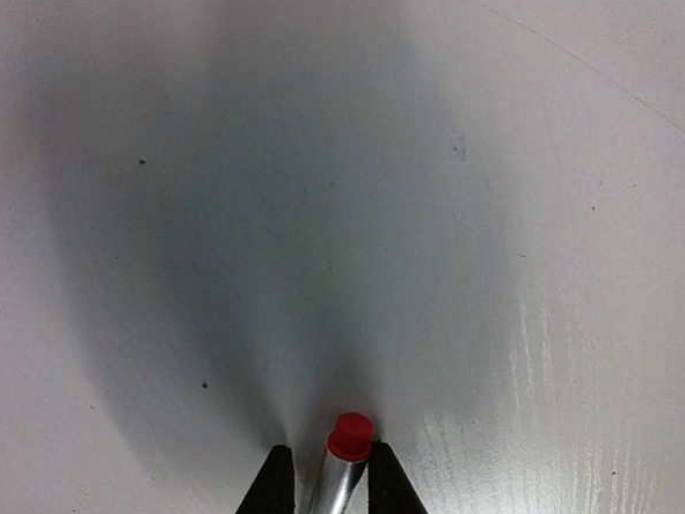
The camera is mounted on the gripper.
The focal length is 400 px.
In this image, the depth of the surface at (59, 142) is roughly 8 cm.
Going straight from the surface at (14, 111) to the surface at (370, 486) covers 13 cm.
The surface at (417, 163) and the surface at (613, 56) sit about 6 cm from each other.
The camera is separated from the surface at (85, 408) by 10 cm.
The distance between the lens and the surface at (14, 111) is 8 cm.
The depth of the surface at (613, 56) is 7 cm.
